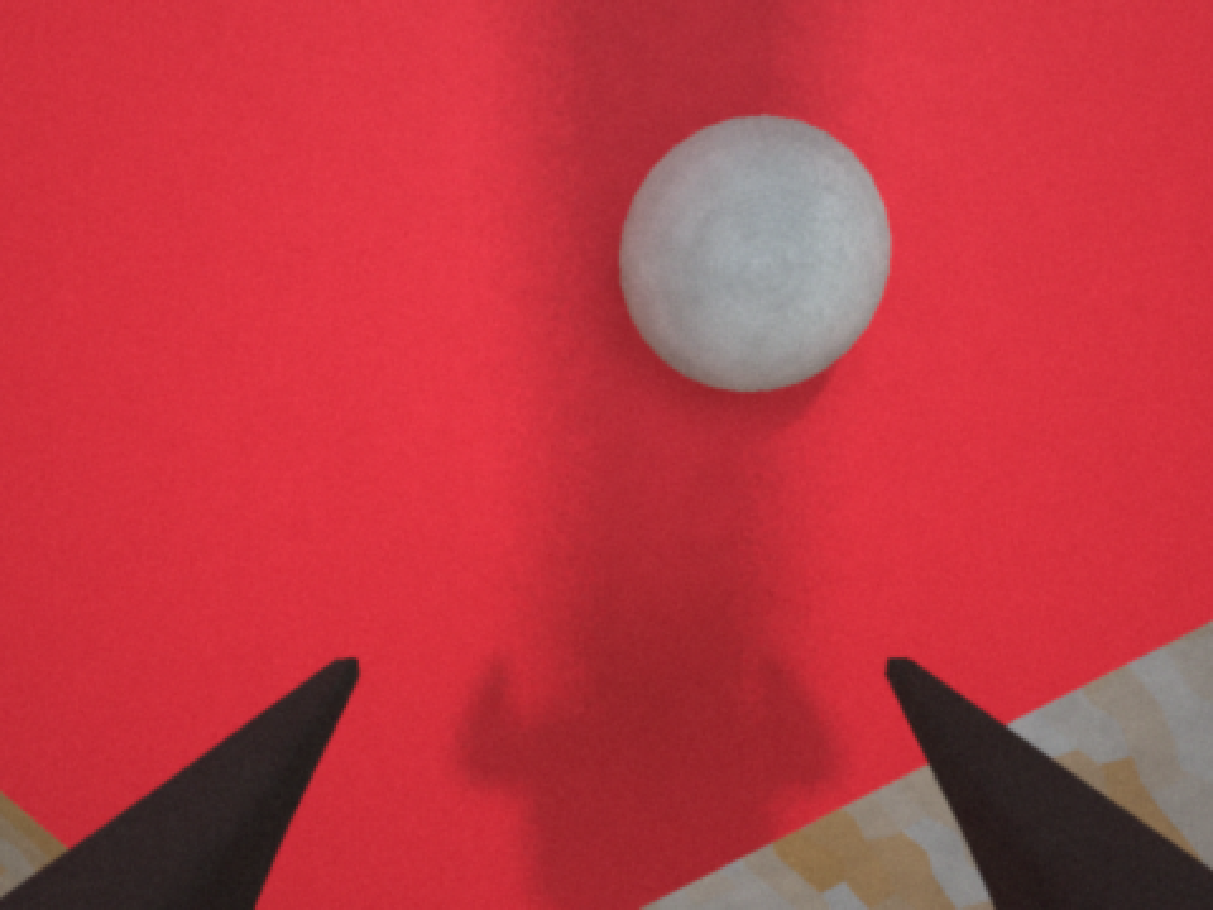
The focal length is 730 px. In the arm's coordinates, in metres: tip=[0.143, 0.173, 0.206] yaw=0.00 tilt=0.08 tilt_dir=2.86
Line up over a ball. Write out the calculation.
Ball: pixel (754, 254)
Where the gripper would land: (648, 444)
Offset right in the picture ≈ 0.026 m
Offset up in the picture ≈ 0.068 m
Picture right, in the arm's axes = (cos(yaw), sin(yaw)) = (cos(0.00), sin(0.00)) = (1.000, 0.000)
Picture up, in the arm's axes = (-sin(yaw), cos(yaw)) = (0.000, 1.000)
Move = offset right × picture right + offset up × picture up = 0.026 × (1.000, 0.000) + 0.068 × (0.000, 1.000) = (0.026, 0.068) m
New position = tip + move = (0.143, 0.173) + (0.026, 0.068) = (0.169, 0.241) m
Distance to move = √(0.026² + 0.068²) = 0.073 m
Lined up before moving (within 0.02 m)? 0.073 ≥ 0.02, so no
